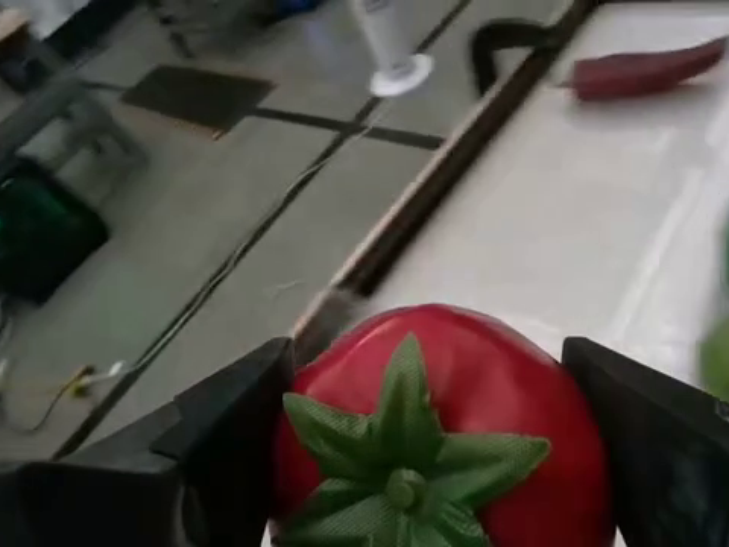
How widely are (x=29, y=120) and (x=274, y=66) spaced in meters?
1.282

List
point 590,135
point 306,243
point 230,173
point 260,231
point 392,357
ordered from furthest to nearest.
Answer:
point 230,173 > point 260,231 > point 306,243 > point 590,135 > point 392,357

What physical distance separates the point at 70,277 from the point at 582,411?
273.2cm

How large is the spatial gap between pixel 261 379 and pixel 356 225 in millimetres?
1739

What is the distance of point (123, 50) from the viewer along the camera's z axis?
4217mm

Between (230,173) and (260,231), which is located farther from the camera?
(230,173)

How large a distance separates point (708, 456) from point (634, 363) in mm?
26

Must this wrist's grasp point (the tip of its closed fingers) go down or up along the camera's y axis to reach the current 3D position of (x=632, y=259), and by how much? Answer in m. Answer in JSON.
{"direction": "up", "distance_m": 0.030}

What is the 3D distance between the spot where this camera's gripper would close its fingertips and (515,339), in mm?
26

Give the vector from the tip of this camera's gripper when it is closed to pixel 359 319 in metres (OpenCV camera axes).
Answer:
(-0.019, 0.018, 0.300)

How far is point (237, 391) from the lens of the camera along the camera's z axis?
0.081m

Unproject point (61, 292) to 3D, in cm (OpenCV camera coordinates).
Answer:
(-142.4, 9.0, 235.7)

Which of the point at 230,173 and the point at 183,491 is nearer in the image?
the point at 183,491

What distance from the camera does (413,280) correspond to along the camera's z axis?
0.412 m

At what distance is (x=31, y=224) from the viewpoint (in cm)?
233.1

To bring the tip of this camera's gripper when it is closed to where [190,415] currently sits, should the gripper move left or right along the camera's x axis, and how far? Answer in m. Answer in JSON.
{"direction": "left", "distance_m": 0.040}

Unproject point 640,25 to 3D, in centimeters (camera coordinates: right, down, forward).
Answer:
(28.2, -25.4, 49.0)

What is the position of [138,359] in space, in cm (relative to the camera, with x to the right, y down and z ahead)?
(-83.5, 31.9, 184.9)

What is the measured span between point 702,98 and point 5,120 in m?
2.873

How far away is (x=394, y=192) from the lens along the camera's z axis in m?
1.834

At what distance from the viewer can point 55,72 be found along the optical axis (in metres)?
2.550

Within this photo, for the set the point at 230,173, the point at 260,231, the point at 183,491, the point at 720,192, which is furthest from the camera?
the point at 230,173

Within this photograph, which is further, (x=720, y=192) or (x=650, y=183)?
(x=650, y=183)

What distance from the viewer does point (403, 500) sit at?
0.073 metres

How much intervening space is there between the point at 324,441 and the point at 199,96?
334.5 cm

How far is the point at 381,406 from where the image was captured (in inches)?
3.04

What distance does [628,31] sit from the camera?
0.493 m
